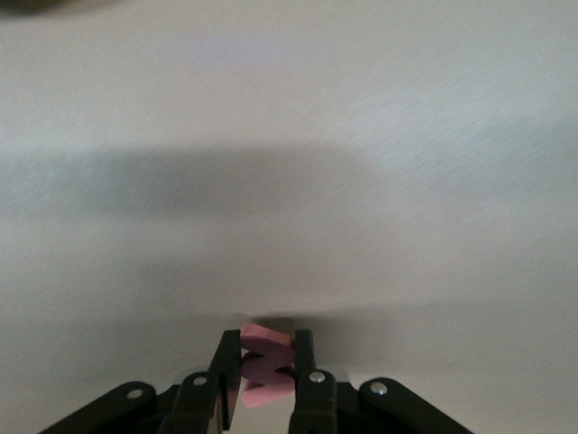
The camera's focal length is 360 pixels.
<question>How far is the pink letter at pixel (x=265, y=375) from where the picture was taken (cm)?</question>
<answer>14.9 cm</answer>
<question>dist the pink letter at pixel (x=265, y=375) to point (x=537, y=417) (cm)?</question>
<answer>13.6 cm</answer>
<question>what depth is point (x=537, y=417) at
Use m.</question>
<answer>0.172 m</answer>
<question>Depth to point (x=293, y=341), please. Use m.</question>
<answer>0.152 m</answer>
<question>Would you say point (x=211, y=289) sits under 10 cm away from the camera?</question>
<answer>Nope</answer>
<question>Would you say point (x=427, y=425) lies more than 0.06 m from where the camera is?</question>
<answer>Yep</answer>
